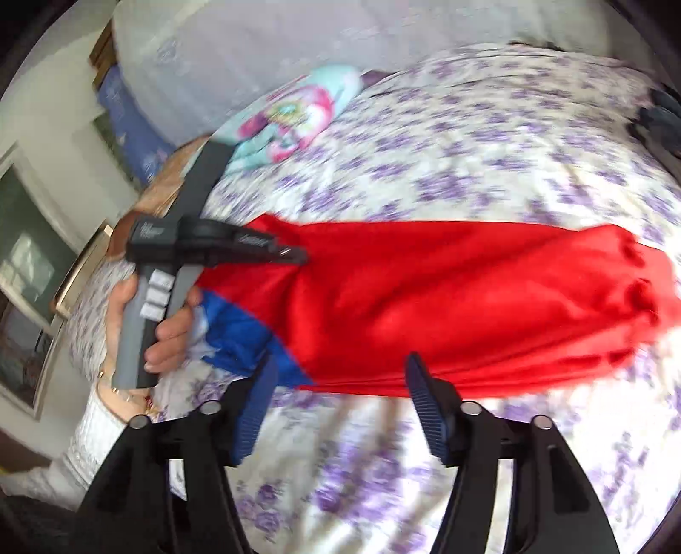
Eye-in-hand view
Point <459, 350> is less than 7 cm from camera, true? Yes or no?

no

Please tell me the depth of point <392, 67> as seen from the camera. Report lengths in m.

about 0.558 m

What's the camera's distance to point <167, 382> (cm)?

about 20.8 cm

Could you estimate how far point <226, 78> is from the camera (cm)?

about 64.1 cm

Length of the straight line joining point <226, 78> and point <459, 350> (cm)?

about 105.7 cm

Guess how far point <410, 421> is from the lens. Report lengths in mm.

about 138 mm

